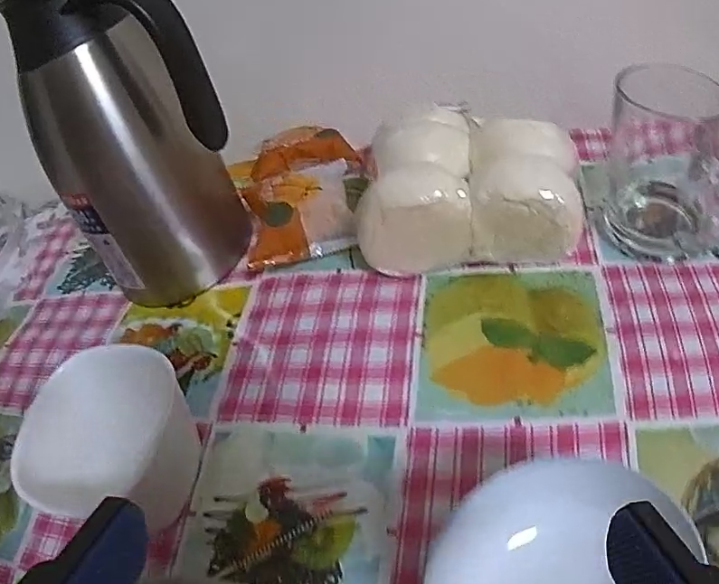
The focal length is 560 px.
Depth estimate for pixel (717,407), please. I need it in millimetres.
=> 259 mm.
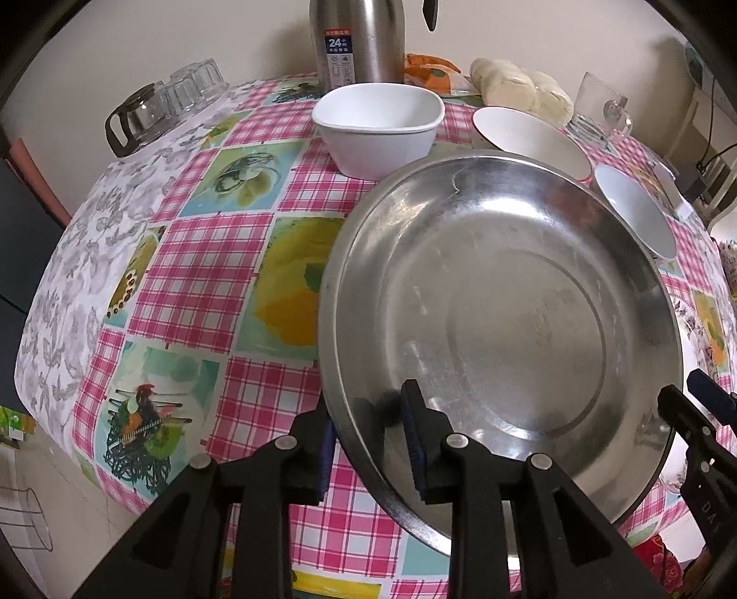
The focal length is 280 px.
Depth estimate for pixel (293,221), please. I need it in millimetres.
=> 212 mm.
